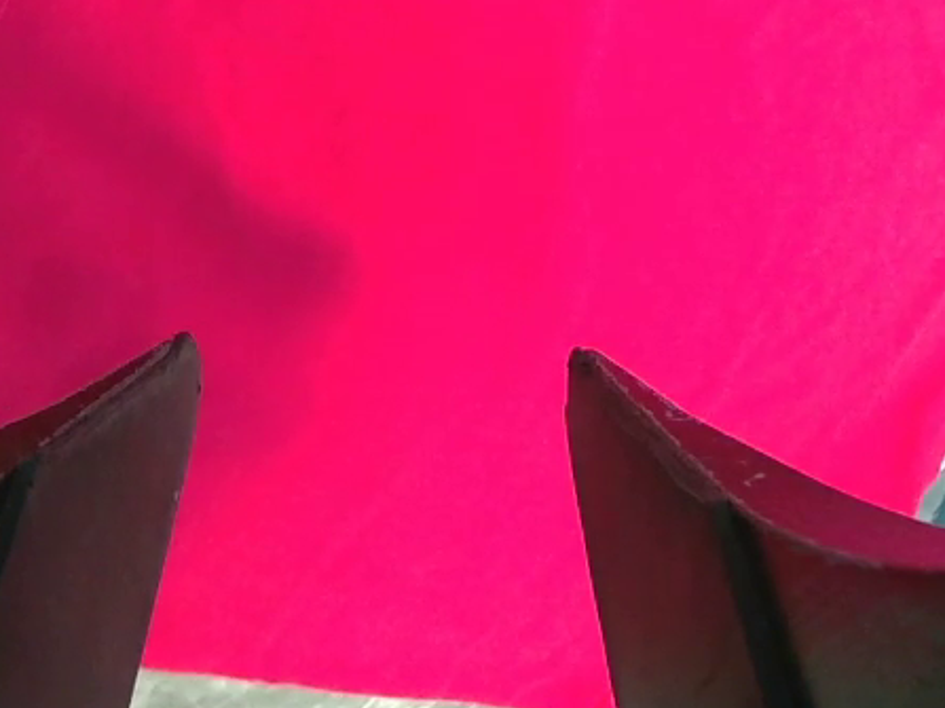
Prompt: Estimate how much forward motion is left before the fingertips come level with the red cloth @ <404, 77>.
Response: Approximately 8.5 centimetres.

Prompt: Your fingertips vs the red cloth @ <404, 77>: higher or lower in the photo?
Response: Lower.

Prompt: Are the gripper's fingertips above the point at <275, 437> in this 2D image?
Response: Yes.

